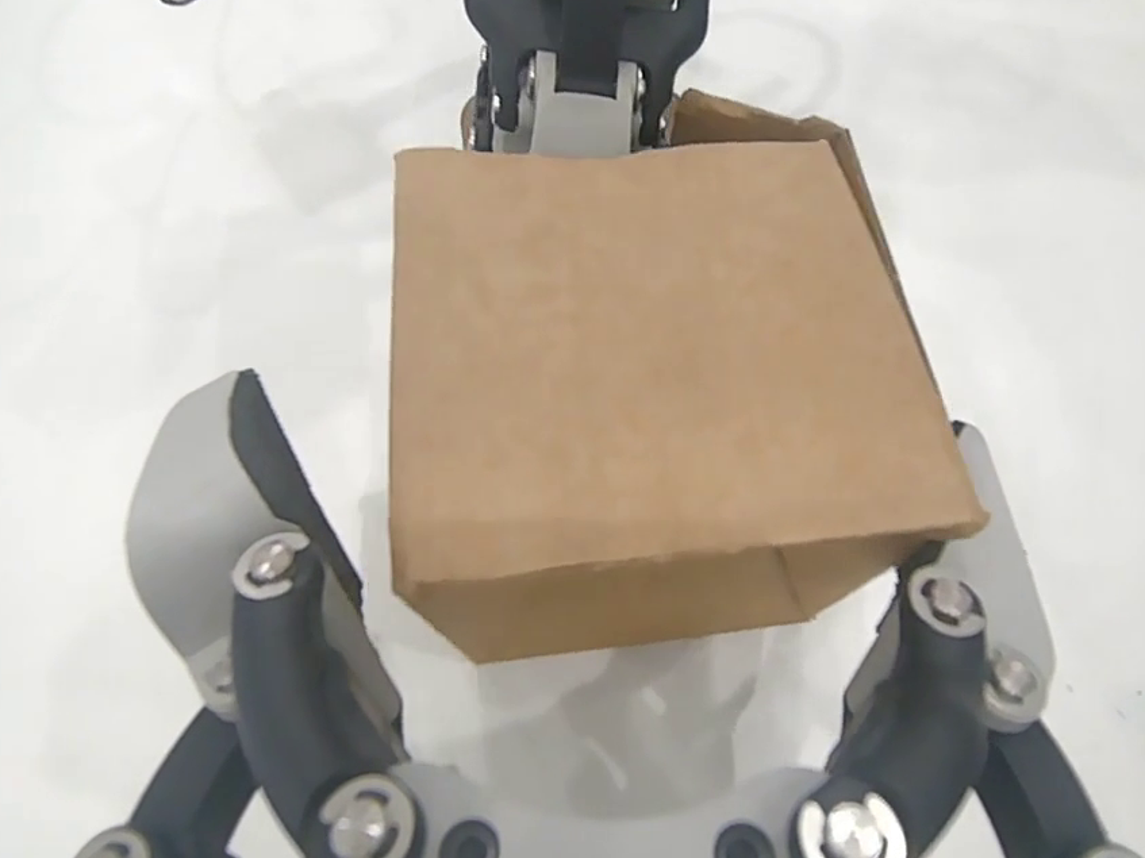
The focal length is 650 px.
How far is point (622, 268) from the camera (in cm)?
10.0
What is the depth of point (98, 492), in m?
0.163
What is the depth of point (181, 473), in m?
0.082
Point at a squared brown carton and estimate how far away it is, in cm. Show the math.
Position in the image: (653, 377)
Opposite edges: (391, 408), (938, 394)
Span in the image = √((938 - 391)² + (408 - 394)²) = 547 px
True span ≈ 7.9 cm
Depth = focal length · true span / span in the image = 650 · 7.9 / 547 = 9.4 cm
